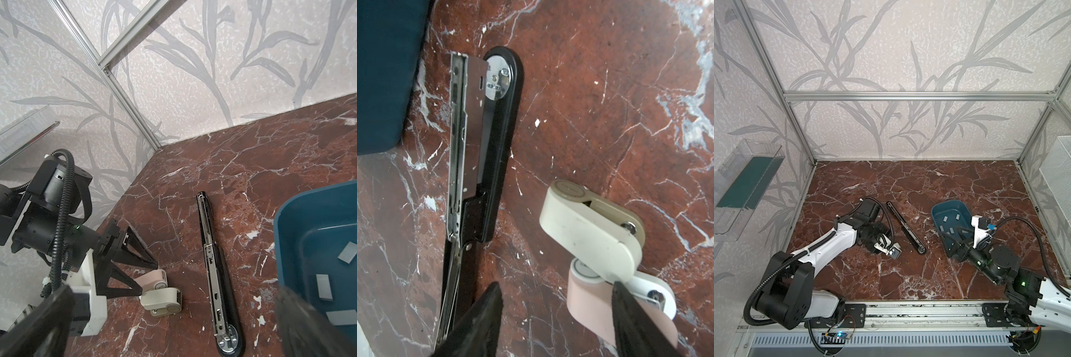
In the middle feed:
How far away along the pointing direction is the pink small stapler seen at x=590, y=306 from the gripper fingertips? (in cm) 1.1 centimetres
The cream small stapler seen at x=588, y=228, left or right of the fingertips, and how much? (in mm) 17 millimetres right
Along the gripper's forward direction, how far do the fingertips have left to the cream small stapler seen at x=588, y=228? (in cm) 2.1 centimetres
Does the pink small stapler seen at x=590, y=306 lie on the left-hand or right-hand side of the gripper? Right
